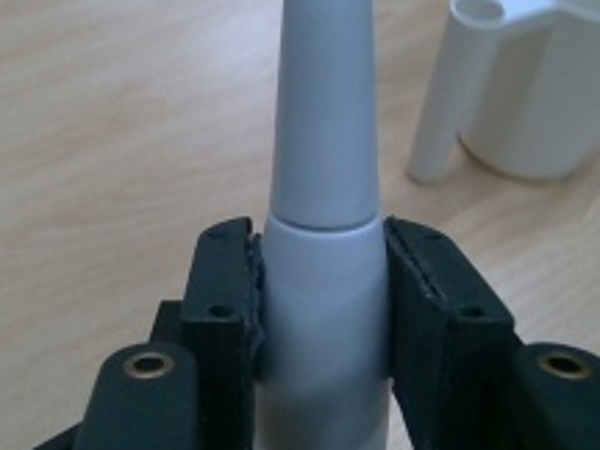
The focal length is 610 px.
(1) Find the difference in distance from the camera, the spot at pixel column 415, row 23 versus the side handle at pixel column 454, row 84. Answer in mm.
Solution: Around 140 millimetres.
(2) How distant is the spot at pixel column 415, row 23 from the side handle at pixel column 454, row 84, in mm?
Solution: Around 157 millimetres.
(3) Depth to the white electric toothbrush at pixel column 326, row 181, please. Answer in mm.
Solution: Around 86 millimetres.
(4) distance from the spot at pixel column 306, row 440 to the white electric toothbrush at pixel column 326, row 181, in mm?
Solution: Around 41 millimetres.
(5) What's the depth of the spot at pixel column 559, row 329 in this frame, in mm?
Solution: Around 270 millimetres.
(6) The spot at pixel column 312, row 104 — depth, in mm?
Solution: Around 85 millimetres.
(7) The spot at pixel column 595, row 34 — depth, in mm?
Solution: Around 250 millimetres.
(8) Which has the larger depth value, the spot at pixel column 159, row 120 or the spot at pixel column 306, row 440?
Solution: The spot at pixel column 159, row 120.
